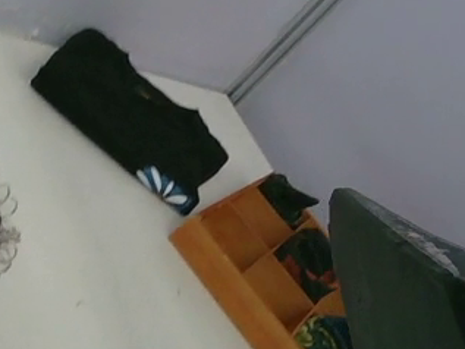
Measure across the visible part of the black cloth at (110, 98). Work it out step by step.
Real span ~ 26.5 cm
Edges: (55, 53), (207, 178)
Span in the image = sqrt((207 - 55)**2 + (178 - 53)**2) = 197 px
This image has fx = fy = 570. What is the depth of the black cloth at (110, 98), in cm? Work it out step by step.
Distance from the camera = focal length * real span / span in the image = 570 * 26.5 / 197 = 76.7 cm
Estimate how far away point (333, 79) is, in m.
1.004
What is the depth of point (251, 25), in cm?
101.1
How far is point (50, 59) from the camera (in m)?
0.724
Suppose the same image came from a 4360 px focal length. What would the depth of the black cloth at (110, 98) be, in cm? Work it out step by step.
Distance from the camera = focal length * real span / span in the image = 4360 * 26.5 / 197 = 586.5 cm
